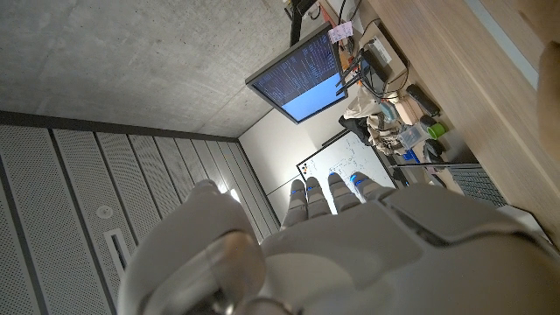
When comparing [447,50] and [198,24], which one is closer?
[447,50]

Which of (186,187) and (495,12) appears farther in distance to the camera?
(186,187)

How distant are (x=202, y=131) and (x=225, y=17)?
121.6 cm

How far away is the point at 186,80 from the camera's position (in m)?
1.42

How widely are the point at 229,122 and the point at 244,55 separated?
0.90m

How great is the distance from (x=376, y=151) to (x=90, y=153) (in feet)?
7.34

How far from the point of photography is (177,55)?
47.96 inches

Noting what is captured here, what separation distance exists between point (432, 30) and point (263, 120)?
235.0cm

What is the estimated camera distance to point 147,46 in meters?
1.08

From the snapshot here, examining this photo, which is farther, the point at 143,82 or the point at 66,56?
the point at 143,82

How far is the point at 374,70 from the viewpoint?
67.0cm

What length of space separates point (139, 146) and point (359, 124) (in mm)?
1698

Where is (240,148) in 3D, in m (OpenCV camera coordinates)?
(-0.569, -0.243, 2.710)

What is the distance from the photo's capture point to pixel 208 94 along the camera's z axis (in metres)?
1.69

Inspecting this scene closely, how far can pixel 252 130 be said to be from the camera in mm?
2710

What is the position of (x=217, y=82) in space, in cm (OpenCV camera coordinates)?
(-52.9, -64.8, 161.7)

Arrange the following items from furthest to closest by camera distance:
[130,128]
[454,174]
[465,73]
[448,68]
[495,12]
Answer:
1. [130,128]
2. [454,174]
3. [448,68]
4. [465,73]
5. [495,12]

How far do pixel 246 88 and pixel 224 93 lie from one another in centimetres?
23.2

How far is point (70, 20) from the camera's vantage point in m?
0.82

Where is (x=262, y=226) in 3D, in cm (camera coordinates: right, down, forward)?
(-21.7, 62.5, 223.7)

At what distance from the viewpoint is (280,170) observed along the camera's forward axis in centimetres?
256.7

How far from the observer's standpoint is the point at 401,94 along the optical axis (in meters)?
0.77

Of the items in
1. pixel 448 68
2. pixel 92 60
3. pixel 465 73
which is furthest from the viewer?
pixel 92 60
